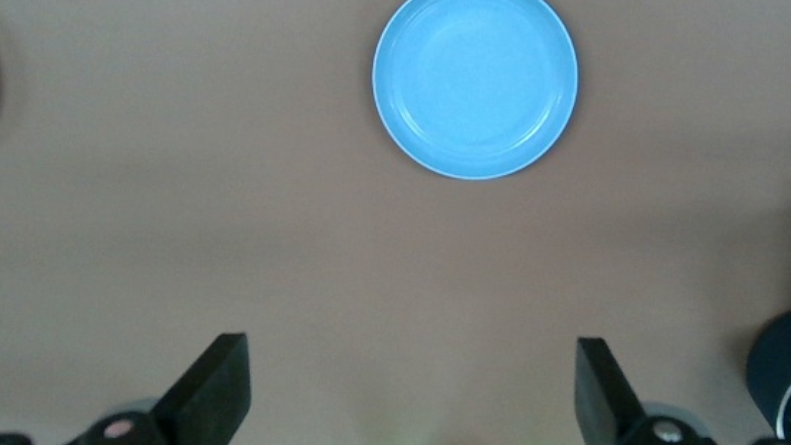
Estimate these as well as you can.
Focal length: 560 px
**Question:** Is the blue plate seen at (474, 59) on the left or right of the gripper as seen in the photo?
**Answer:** For the blue plate seen at (474, 59), it's right.

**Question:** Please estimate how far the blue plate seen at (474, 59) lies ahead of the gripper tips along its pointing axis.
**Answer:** Around 40.4cm to go.

